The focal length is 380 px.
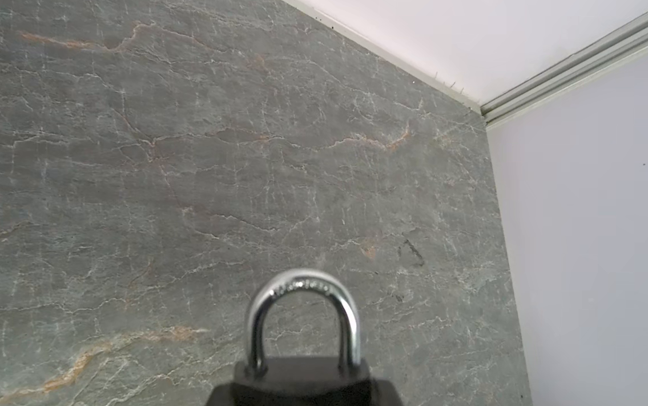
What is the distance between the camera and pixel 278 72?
47.3 cm

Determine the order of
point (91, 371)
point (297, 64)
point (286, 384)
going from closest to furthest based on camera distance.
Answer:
point (286, 384), point (91, 371), point (297, 64)

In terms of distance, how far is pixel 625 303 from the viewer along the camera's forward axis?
563mm

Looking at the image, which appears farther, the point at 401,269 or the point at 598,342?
the point at 598,342

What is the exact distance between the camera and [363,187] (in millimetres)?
507

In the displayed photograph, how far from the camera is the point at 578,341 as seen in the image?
58.8 centimetres

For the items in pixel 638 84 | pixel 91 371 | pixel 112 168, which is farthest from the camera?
pixel 638 84

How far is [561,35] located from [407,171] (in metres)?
0.341

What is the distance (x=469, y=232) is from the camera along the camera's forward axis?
24.36 inches

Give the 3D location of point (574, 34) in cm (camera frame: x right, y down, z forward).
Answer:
(39.7, -25.3, 64.2)

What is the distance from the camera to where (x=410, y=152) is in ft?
1.932

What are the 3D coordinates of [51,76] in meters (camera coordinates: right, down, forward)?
(-0.236, -0.103, 0.312)

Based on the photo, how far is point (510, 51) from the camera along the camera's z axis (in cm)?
66.9

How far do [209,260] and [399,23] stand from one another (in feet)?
1.501

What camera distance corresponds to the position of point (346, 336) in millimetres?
91

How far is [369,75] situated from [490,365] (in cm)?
41.9

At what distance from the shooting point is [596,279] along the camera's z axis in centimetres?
59.2

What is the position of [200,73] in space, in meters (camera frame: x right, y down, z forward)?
(-0.135, -0.131, 0.403)

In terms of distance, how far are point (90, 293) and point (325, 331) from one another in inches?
8.93

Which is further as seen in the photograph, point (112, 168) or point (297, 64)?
point (297, 64)

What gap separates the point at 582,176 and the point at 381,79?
349mm

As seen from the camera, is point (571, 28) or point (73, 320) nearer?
point (73, 320)

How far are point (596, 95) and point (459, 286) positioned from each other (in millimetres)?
380
